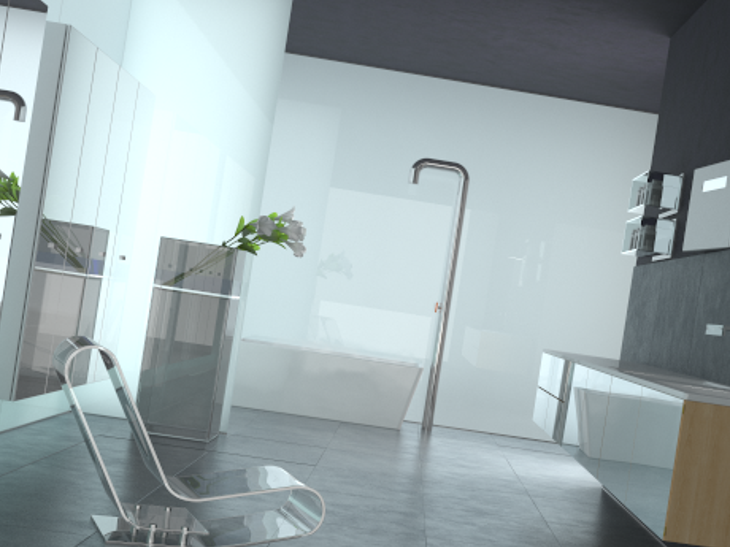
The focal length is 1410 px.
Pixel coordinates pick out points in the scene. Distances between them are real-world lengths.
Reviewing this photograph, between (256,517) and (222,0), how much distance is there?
5.76m

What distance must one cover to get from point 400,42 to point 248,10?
8.23ft

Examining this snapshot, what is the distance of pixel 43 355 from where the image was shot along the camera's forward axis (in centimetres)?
896

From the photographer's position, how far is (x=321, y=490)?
904 cm

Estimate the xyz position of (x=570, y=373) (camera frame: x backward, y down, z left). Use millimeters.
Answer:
(-8736, 626, -1287)

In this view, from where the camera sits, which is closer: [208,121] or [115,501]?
[115,501]

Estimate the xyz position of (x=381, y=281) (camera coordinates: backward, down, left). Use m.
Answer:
(-15.44, 0.09, -0.19)

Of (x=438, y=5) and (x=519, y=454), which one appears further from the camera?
(x=519, y=454)

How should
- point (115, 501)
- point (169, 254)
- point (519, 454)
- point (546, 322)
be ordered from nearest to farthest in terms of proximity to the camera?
point (115, 501)
point (169, 254)
point (519, 454)
point (546, 322)

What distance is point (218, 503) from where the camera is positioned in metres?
7.98

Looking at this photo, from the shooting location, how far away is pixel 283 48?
1168 centimetres

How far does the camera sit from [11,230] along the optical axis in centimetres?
790

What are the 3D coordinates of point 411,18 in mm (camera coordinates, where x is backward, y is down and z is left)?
(-12619, -2266, -425)

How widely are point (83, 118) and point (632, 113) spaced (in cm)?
791

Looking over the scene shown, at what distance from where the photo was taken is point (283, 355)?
14.3 m

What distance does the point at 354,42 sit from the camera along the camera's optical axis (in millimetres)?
14274

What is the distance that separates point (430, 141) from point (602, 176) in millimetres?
1923

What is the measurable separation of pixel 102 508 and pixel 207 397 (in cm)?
353

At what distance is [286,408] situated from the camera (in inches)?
562

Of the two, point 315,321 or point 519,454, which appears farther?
point 315,321

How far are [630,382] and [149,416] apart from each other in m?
5.33

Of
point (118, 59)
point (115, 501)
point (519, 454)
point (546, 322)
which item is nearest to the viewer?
point (115, 501)

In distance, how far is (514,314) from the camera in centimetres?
1539
